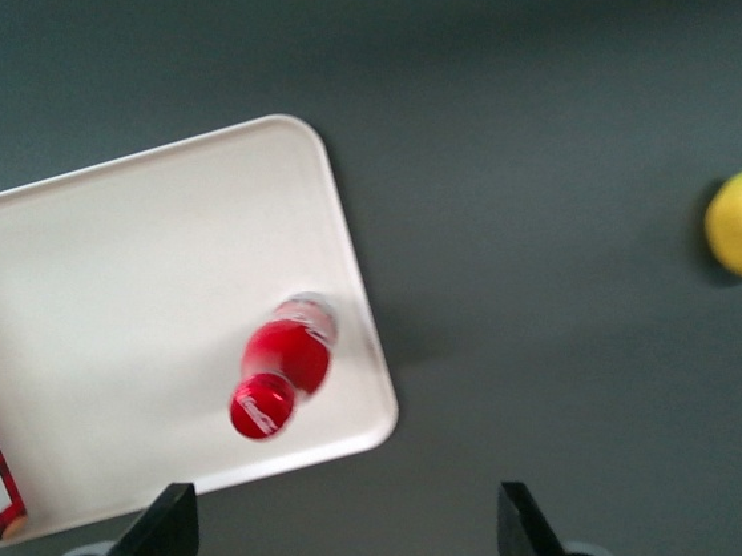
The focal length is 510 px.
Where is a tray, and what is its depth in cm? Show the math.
Location: (117, 290)
Edges: (114, 161), (207, 491)
Span in pixels = √((207 - 114)² + (491 - 161)²) = 343 px
True span ≈ 26.9 cm
Distance from the camera = focal length · true span / span in pixels = 510 · 26.9 / 343 = 40.0 cm
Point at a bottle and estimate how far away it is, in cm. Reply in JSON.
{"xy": [285, 367], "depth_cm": 27.1}
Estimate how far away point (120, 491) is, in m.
0.421
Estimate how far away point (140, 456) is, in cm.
41.6
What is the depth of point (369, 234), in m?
0.392
